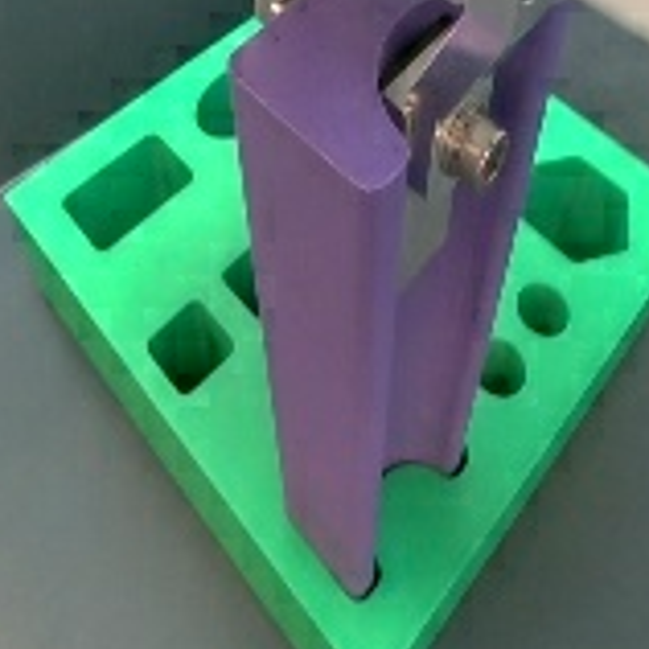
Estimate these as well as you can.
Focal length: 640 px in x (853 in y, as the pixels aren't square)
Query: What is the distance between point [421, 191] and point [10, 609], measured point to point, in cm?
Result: 22.2 cm.
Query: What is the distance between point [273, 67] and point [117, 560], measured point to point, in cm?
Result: 20.0 cm.
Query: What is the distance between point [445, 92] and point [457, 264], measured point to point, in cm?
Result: 5.9 cm.
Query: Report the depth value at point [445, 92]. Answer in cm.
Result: 11.1 cm.
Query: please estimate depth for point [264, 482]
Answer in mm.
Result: 227 mm.
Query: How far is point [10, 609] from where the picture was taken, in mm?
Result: 253 mm.
